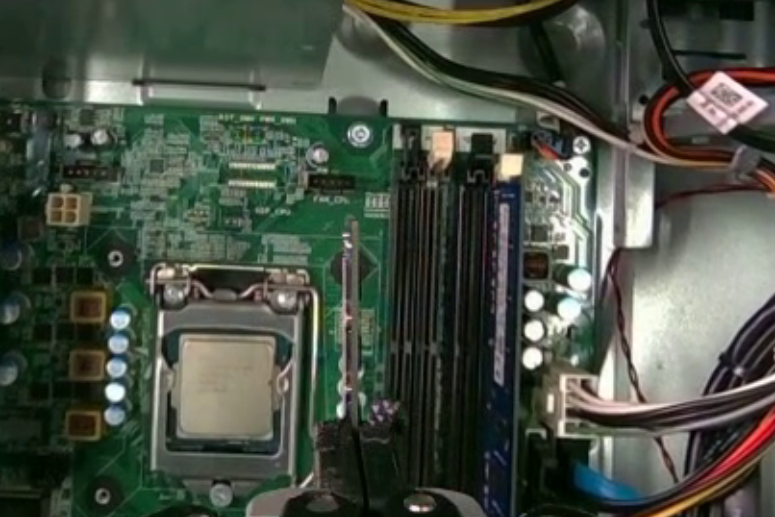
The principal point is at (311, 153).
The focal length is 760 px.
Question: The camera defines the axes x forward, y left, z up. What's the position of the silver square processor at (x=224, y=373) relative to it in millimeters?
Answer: (237, 27, -69)

